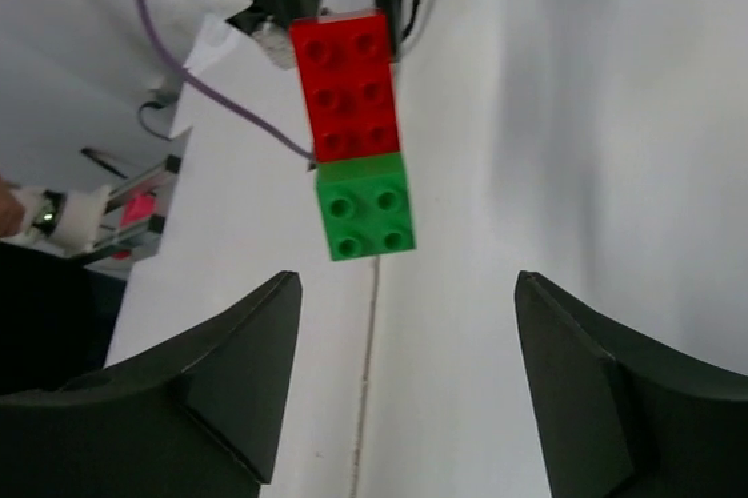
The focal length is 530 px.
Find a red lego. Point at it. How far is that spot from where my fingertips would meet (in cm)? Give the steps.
Where the fingertips would meet: at (406, 289), depth ~ 14.9 cm
Red lego: at (343, 52), depth ~ 17.6 cm
Forward = object depth - fingertip depth = 17.6 - 14.9 = 2.7 cm
Right of the fingertips ~ -2.2 cm
Down from the fingertips ~ -7.5 cm
Distance = sqrt(forward**2 + right**2 + down**2) = sqrt(2.7**2 + (-2.2)**2 + (-7.5)**2) = 8.3 cm
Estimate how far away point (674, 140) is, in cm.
32.5
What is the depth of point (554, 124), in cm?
39.2
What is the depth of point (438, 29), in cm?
52.9
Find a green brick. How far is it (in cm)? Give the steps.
Position in the image: (363, 193)
Edge pixels: (357, 158), (371, 254)
Size in pixels = sqrt((371 - 357)**2 + (254 - 158)**2) = 97 px
True size ~ 3.5 cm
Distance = focal length * true size / size in pixels = 530 * 3.5 / 97 = 19.1 cm
